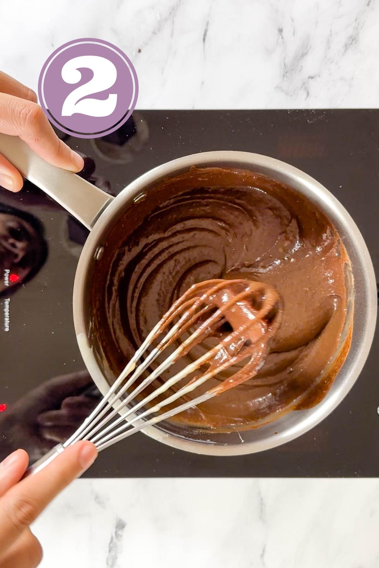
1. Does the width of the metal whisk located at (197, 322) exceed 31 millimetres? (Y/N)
Y
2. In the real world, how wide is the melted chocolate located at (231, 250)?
The width across the melted chocolate located at (231, 250) works out to 157 millimetres.
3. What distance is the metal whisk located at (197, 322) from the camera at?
The metal whisk located at (197, 322) lies at roughly 371 millimetres from the camera.
